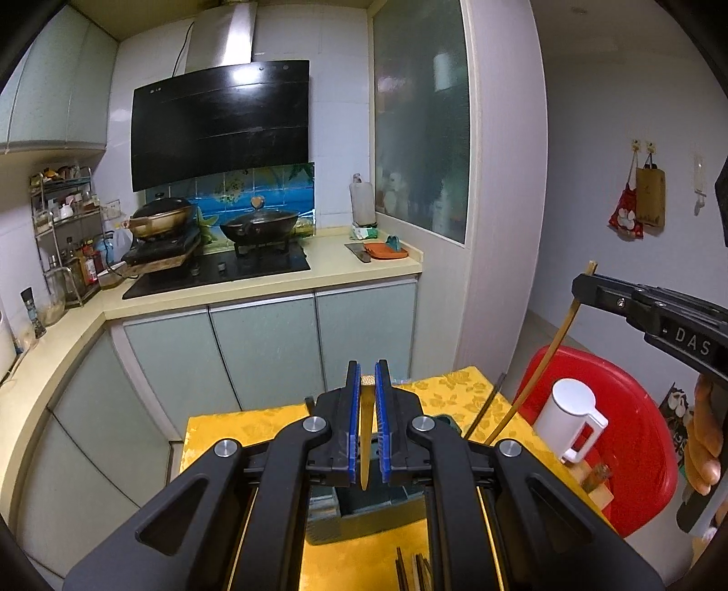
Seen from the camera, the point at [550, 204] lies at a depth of 167 centimeters.
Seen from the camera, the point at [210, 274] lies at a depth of 90 centimeters.
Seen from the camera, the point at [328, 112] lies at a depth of 114 centimeters.
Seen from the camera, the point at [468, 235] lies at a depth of 72 centimeters.
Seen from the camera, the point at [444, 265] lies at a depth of 87 centimeters.
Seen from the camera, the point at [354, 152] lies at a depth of 127 centimeters.
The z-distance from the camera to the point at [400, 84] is 89 centimeters.
